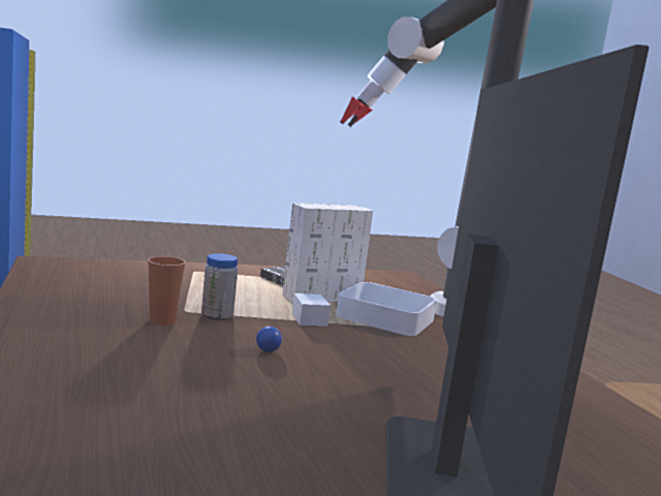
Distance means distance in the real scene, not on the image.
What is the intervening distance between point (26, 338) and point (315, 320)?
509 mm

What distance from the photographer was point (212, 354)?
1033 millimetres

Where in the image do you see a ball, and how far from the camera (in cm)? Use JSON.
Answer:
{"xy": [269, 339], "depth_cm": 105.3}

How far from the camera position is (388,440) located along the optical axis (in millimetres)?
812

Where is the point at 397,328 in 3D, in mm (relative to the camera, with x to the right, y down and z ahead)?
(127, 154, 1259)

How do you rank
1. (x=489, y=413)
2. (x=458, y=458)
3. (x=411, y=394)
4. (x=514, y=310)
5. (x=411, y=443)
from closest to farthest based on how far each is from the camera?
(x=514, y=310) < (x=489, y=413) < (x=458, y=458) < (x=411, y=443) < (x=411, y=394)

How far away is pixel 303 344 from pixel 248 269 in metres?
0.510

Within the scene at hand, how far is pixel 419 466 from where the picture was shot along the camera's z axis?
76.1 cm

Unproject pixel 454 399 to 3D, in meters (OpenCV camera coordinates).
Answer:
(0.138, 0.168, 0.731)

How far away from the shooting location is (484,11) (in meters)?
1.369

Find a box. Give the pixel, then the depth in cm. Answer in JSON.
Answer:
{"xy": [311, 309], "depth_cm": 122.8}

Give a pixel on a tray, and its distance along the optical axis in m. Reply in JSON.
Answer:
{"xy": [383, 313], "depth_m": 1.266}

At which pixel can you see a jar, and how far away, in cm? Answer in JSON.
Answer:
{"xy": [219, 286], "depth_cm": 117.8}

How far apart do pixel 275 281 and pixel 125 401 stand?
2.257ft

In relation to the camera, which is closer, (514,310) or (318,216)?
(514,310)

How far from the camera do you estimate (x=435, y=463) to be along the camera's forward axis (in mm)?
759

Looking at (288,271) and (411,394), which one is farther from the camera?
(288,271)

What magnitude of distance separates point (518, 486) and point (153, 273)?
76.6 cm

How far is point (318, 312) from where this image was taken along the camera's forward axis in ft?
4.046

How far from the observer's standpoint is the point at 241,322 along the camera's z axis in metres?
1.203

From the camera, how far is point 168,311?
1.132m
